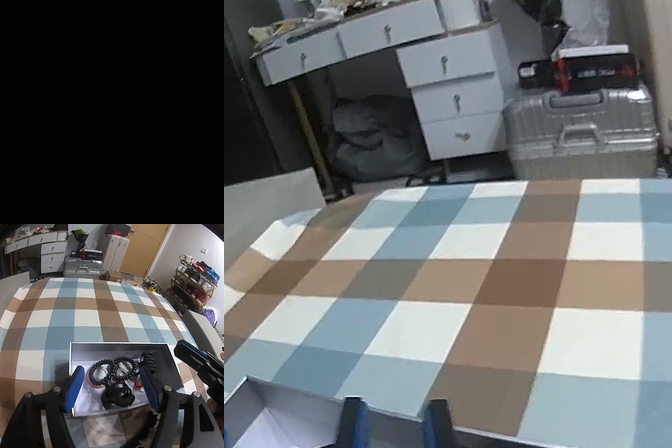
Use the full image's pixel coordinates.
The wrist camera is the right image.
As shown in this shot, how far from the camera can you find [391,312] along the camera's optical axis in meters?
0.349

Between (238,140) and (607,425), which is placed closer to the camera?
(607,425)

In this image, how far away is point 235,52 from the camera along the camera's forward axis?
66.59 inches

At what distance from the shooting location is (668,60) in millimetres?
1299

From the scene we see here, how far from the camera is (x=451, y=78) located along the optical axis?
1.585 metres

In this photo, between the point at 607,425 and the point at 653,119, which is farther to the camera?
the point at 653,119

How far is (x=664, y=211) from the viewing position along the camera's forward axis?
1.302 feet

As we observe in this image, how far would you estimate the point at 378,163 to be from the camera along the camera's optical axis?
1.890 metres

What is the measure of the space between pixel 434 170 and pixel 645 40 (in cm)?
98.0

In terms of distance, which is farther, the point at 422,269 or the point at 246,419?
the point at 422,269

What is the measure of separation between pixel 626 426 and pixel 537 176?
4.042 feet

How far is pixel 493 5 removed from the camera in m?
1.755

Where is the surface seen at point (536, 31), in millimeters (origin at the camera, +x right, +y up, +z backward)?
(386, 821, -1771)

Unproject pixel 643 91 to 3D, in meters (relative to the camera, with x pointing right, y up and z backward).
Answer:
(0.589, 0.414, -1.231)

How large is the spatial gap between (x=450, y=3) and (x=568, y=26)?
1.662ft

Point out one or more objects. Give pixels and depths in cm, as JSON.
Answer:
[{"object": "checked cloth", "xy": [602, 316], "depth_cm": 29.2}]

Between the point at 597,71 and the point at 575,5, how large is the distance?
0.715m

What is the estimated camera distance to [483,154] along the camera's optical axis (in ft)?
5.715
